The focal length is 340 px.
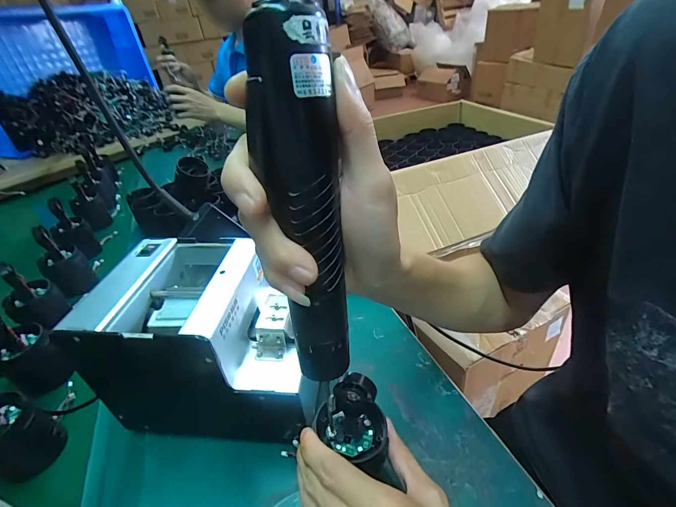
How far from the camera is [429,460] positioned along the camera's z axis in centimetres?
29.5

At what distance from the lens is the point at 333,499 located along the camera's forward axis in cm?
21.1

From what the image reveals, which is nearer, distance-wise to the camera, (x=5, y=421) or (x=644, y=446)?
(x=644, y=446)

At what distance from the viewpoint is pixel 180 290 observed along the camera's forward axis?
0.998 ft

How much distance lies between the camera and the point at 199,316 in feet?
0.83

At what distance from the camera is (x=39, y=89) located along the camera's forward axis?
1.06m

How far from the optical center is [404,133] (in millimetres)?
1065

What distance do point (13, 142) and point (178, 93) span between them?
23.18 inches

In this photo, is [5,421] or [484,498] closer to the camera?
[484,498]

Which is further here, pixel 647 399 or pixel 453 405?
pixel 453 405

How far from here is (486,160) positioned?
733 millimetres

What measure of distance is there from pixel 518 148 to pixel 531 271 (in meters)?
0.56

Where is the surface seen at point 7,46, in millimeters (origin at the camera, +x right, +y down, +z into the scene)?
(-1059, -663, 1091)

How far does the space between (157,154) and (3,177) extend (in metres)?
0.39

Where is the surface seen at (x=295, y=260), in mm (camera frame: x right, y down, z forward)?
(-21, 3, 171)

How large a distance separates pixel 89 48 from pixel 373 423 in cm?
168.7

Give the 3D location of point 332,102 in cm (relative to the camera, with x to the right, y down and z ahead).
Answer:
(-0.2, -7.0, 15.9)

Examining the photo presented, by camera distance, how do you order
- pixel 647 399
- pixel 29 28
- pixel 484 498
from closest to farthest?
1. pixel 647 399
2. pixel 484 498
3. pixel 29 28

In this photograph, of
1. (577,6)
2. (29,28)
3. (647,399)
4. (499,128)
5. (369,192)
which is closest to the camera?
(369,192)

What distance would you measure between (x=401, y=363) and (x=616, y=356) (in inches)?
7.69

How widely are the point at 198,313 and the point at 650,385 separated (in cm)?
30.5

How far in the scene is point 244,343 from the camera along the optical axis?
0.31m

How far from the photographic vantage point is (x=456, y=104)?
1.07 meters
